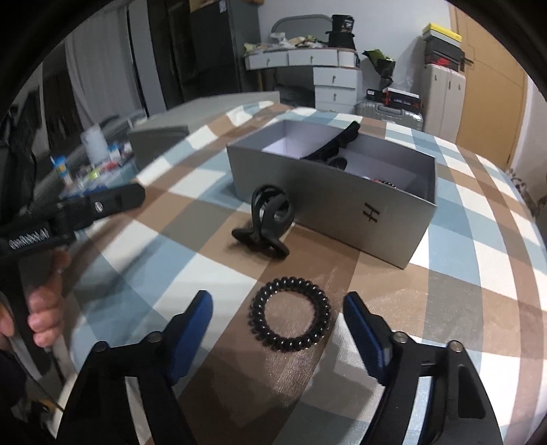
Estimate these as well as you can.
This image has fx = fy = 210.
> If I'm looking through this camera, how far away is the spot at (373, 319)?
The camera is 82 mm from the spot at (373, 319).
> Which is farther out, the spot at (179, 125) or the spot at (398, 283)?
The spot at (179, 125).
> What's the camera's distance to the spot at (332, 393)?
Somewhere near 94 mm.
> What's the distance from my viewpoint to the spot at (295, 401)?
Maybe 93 mm.
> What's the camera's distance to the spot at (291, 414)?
87 mm.
